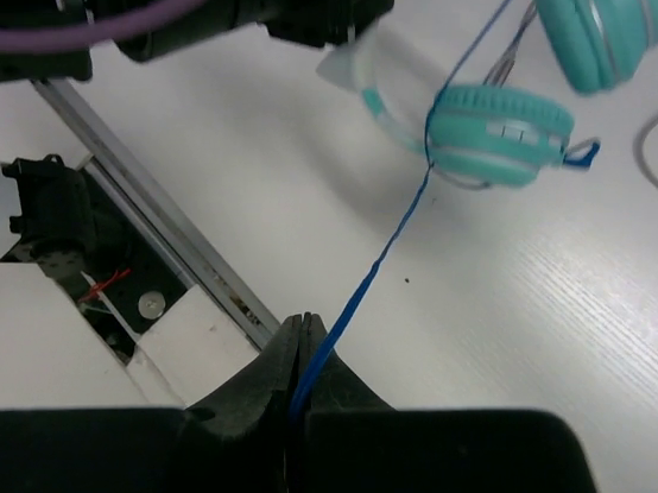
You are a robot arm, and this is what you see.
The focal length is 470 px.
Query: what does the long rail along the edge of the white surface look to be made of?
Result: It looks like metal, probably aluminium.
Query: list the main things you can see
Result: teal headphones, blue cord, black gripper, white surface, metal rail, dark robot parts, purple cable
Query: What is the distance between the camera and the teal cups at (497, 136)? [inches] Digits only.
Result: 11
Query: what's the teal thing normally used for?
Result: listening to audio
